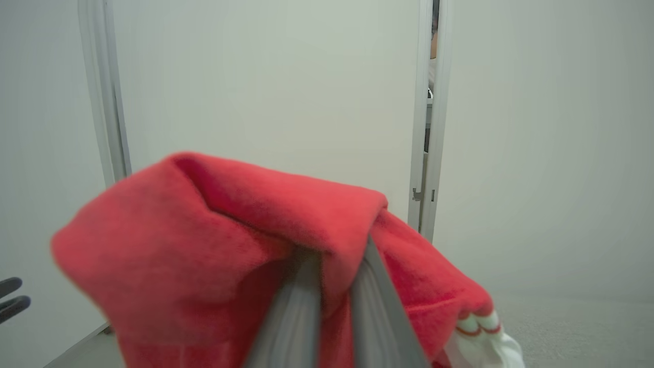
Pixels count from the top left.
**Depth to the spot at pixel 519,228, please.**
26.8 inches.

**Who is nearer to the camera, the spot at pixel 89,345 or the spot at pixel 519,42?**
The spot at pixel 519,42.

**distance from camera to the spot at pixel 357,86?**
27.3 inches.

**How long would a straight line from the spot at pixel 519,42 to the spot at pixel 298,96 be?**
23.1 inches.

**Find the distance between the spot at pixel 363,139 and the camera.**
28.3 inches.

